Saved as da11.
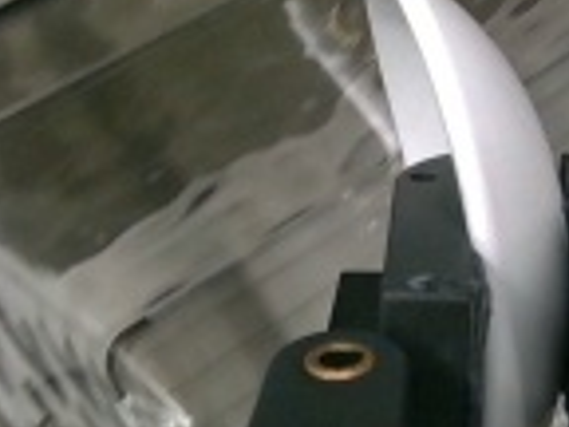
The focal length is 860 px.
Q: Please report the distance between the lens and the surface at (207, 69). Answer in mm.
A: I'd estimate 161 mm.
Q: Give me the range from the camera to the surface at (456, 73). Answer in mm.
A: Roughly 98 mm from the viewpoint.
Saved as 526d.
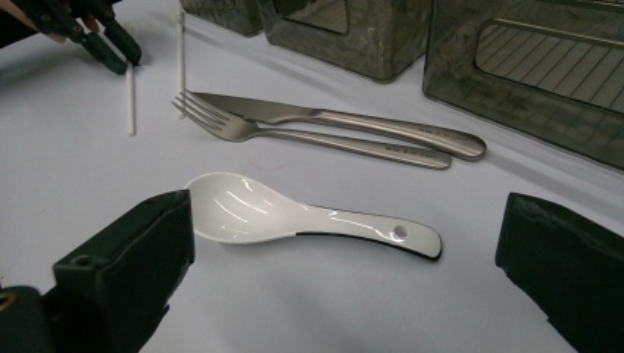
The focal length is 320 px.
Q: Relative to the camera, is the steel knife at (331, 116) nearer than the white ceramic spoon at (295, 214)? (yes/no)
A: No
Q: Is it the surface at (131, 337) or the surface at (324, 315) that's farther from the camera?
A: My answer is the surface at (324, 315).
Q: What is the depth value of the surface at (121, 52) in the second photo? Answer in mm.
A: Close to 323 mm.
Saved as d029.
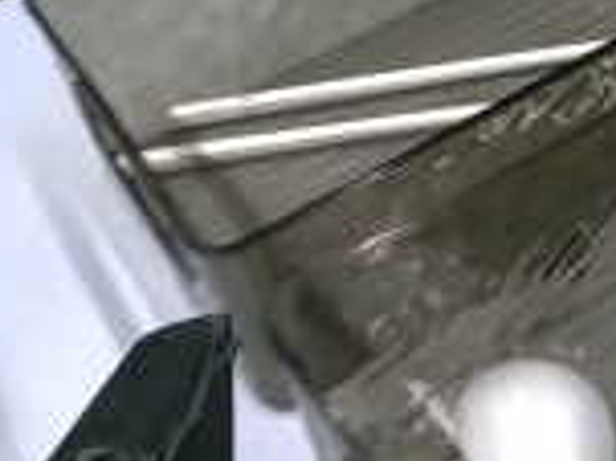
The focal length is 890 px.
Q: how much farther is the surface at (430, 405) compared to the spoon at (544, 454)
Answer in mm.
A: The surface at (430, 405) is farther by 34 mm.
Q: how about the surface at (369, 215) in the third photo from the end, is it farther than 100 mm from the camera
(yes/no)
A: Yes
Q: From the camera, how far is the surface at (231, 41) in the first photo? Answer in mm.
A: It's roughly 158 mm from the lens.
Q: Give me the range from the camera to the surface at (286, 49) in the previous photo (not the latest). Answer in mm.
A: Looks like 303 mm.
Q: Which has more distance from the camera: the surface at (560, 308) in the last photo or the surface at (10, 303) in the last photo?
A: The surface at (10, 303) in the last photo, I'd say.
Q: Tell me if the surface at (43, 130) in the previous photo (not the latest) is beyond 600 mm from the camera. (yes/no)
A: No
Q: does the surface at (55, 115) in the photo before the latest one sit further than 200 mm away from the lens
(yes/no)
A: Yes
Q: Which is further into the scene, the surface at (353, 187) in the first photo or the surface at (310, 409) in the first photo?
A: The surface at (353, 187) in the first photo, by depth.
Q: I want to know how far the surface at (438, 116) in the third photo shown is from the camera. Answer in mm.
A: Around 344 mm.
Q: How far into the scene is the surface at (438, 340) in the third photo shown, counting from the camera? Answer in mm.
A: Roughly 262 mm.
